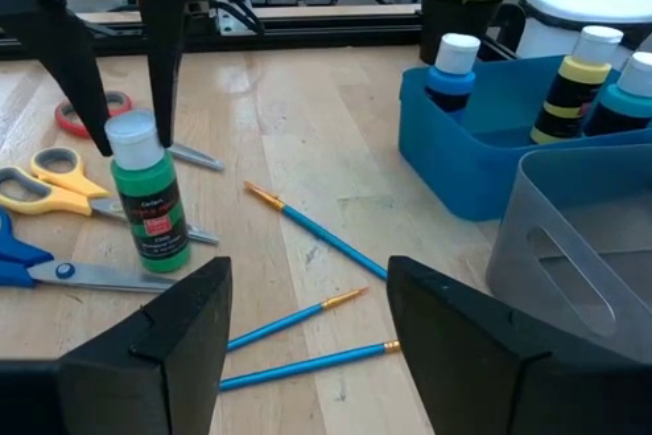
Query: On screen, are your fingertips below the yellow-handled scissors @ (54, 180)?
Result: Yes.
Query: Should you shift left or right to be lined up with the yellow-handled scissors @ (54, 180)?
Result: Compared with the jaws, the yellow-handled scissors @ (54, 180) is off to the left.
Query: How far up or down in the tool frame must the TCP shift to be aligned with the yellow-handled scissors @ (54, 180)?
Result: For the arm to point straight at the yellow-handled scissors @ (54, 180), its up/down shift in gripper coordinates is 44 mm down.
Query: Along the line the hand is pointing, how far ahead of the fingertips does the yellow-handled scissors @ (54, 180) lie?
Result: The forward offset of the yellow-handled scissors @ (54, 180) from the gripper's fingertips along the gripper's axis is 214 mm.
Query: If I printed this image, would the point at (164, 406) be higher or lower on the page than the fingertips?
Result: The point at (164, 406) is lower in the image.
